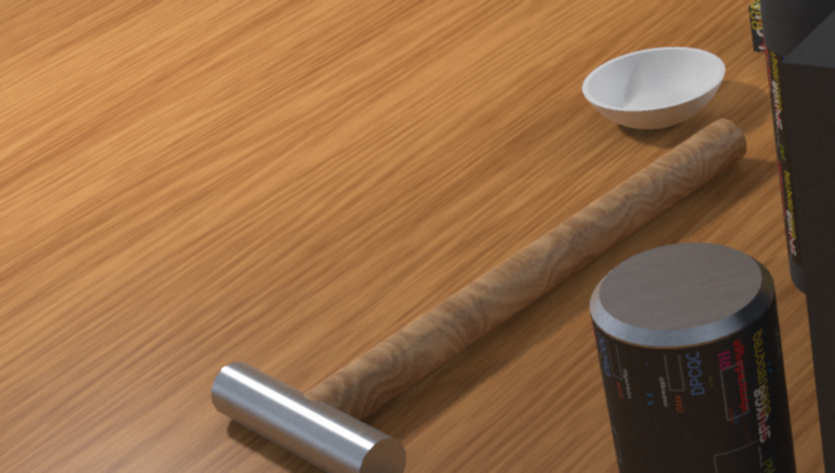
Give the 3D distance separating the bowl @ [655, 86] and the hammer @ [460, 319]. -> 10.9 in or so.
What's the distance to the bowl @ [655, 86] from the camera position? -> The camera is 40.5 in from the bowl @ [655, 86].
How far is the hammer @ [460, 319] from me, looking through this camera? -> 32.1 in or so.
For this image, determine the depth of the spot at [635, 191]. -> About 34.8 in.
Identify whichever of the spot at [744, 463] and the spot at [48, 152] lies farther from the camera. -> I think the spot at [48, 152].
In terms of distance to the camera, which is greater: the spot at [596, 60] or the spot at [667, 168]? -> Probably the spot at [596, 60].
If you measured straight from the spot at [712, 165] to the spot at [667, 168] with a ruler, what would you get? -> Approximately 1.2 in.
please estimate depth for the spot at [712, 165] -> Approximately 35.9 in.
